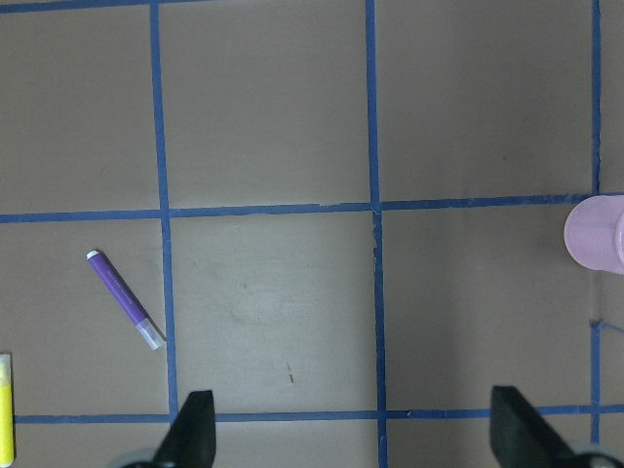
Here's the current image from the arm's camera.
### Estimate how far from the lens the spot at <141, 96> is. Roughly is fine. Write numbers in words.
Five hundred two millimetres.

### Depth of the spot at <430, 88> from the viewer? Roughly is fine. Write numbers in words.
Four hundred ninety-one millimetres.

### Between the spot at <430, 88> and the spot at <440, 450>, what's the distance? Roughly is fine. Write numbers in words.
Four hundred eight millimetres.

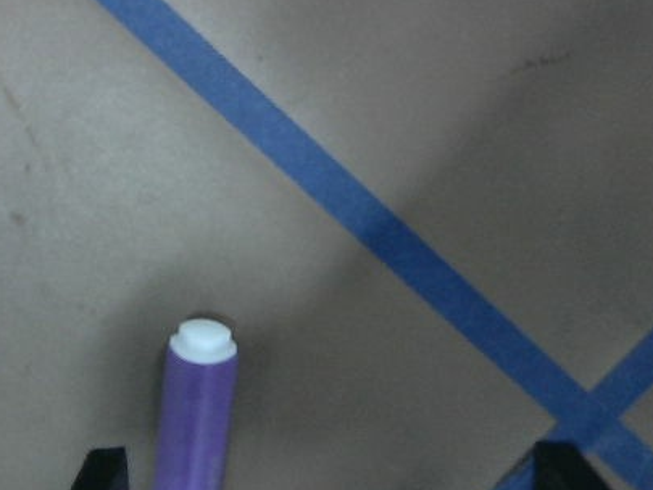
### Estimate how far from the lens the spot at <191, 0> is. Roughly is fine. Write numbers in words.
One hundred fifty-nine millimetres.

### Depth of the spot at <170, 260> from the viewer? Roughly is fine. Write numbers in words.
One hundred seventy-one millimetres.

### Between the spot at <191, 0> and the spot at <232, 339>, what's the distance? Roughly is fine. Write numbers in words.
Seventy-eight millimetres.

